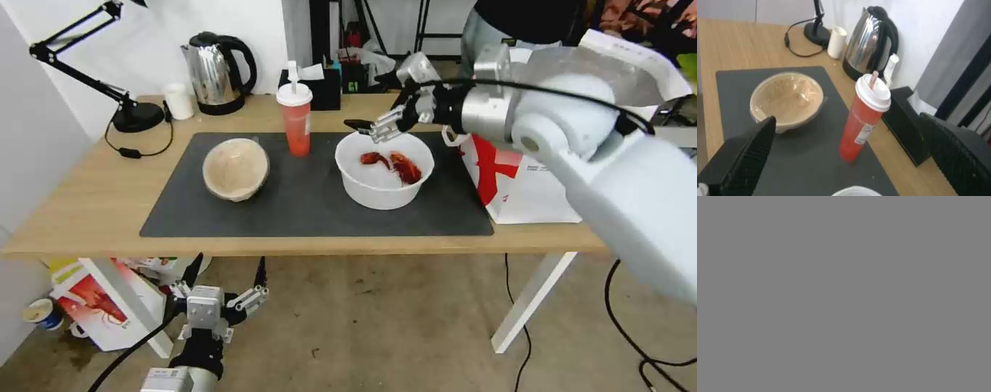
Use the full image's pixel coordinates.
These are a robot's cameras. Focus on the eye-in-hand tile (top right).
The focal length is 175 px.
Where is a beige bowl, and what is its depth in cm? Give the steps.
Position in the image: (786, 99)
Opposite edges: (750, 114), (821, 88)
Size in the image = sqrt((821 - 750)^2 + (114 - 88)^2) = 76 px
Actual size: about 21.5 cm
Depth = focal length * actual size / size in the image = 175 * 21.5 / 76 = 49.5 cm
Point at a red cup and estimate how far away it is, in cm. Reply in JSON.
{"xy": [863, 119], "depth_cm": 41.4}
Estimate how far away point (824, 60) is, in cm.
80.5
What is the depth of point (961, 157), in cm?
8.5
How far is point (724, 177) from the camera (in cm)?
7.2
